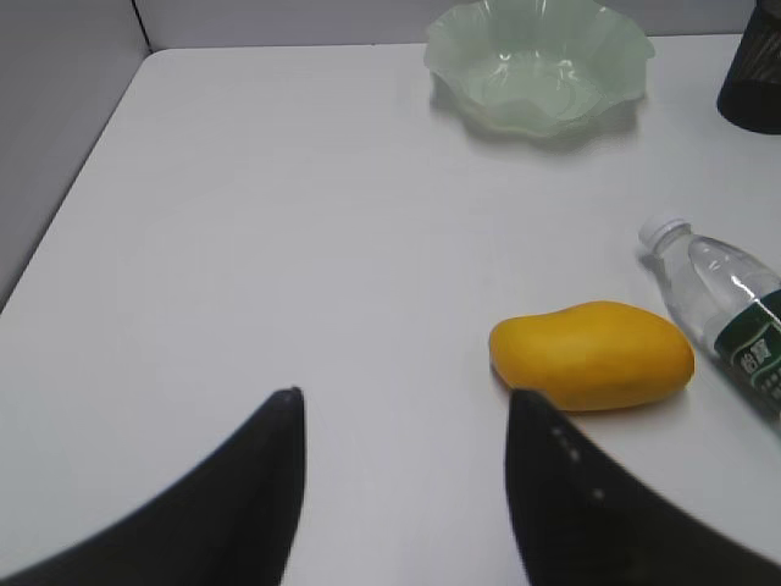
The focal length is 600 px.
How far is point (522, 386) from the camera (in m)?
0.355
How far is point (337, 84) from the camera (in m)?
0.629
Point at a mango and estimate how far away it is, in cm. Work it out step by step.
Position in the image: (598, 354)
Endpoints: (494, 367), (689, 345)
Span in the image = sqrt((689 - 494)**2 + (367 - 345)**2) = 196 px
Actual span ~ 11.2 cm
Depth = focal length * actual span / span in the image = 600 * 11.2 / 196 = 34.3 cm
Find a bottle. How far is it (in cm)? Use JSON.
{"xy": [723, 296], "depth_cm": 37.1}
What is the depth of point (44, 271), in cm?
46.6
